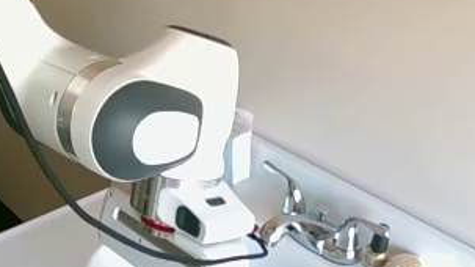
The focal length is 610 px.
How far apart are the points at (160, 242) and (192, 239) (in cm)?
6.5
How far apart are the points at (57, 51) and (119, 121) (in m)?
0.111
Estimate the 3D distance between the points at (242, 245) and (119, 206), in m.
0.160
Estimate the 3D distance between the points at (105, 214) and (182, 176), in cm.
15.4
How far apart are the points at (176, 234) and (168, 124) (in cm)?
12.6
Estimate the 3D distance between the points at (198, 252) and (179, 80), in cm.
15.9
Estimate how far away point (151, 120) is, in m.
0.477
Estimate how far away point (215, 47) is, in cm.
52.8
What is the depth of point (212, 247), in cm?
55.5
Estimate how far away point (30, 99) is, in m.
0.512
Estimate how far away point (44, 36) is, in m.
0.526
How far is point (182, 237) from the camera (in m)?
0.571
